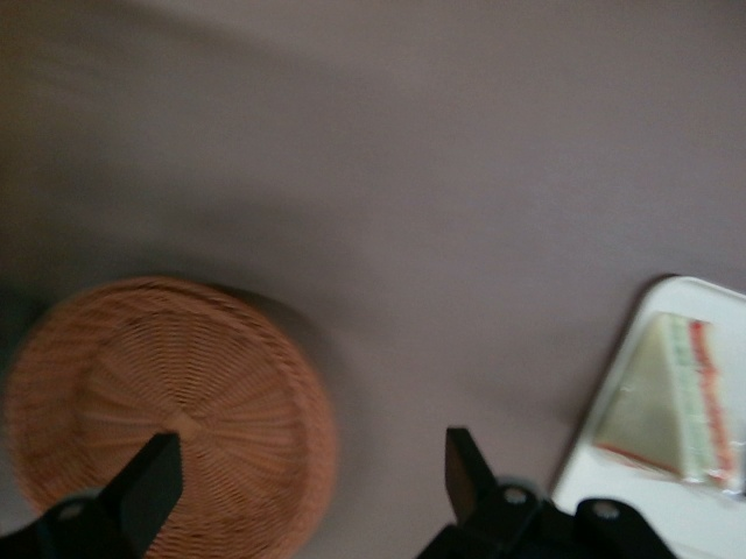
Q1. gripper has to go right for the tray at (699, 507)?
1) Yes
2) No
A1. 1

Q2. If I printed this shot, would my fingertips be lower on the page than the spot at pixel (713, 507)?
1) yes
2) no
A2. 2

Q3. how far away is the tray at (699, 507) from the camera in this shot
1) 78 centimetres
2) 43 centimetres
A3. 2

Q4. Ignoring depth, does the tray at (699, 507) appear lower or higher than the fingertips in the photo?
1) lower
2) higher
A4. 1

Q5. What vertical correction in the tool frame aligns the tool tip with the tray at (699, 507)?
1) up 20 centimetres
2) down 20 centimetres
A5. 2

